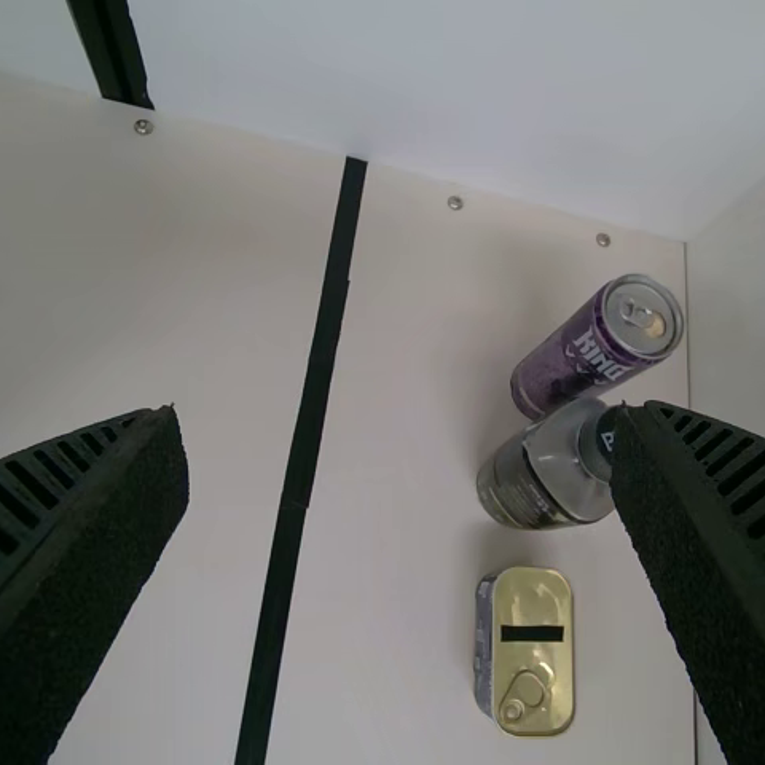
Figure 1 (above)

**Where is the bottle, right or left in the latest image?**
right

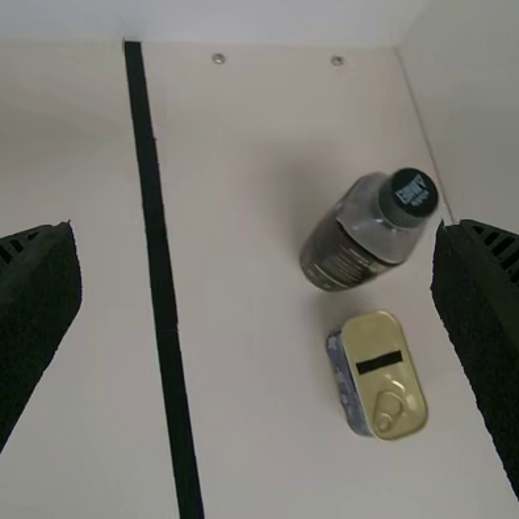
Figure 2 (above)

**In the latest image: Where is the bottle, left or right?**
right

